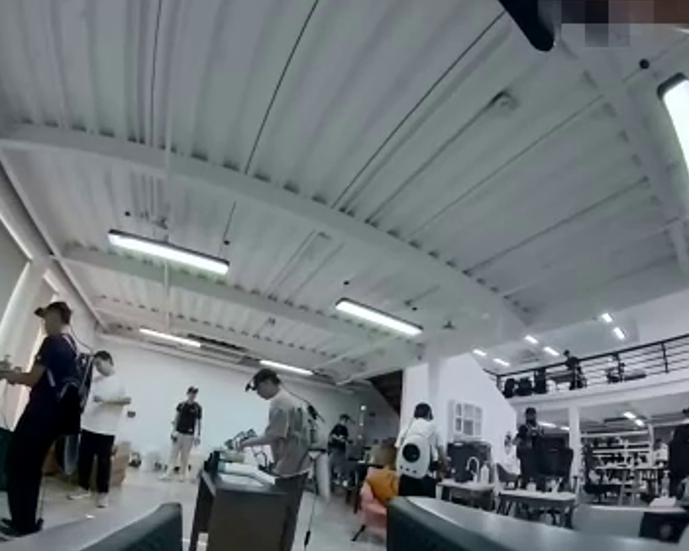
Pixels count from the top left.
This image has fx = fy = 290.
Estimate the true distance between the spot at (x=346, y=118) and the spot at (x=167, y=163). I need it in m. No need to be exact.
1.2 m
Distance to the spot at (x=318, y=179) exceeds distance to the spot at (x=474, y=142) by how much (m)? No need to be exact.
0.4 m
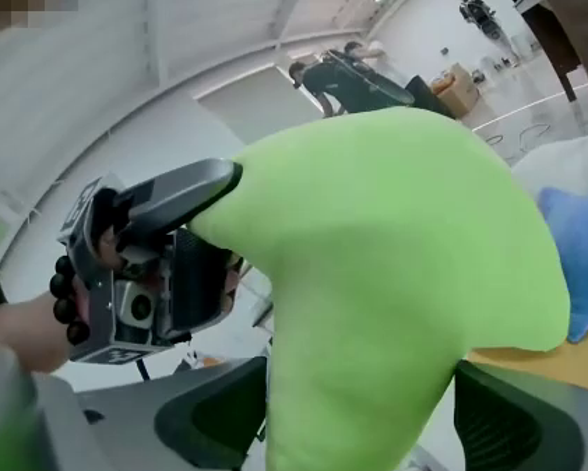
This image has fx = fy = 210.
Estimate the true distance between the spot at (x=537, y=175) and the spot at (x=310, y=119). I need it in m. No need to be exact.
3.0 m
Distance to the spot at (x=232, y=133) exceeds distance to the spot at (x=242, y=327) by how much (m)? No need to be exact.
0.5 m
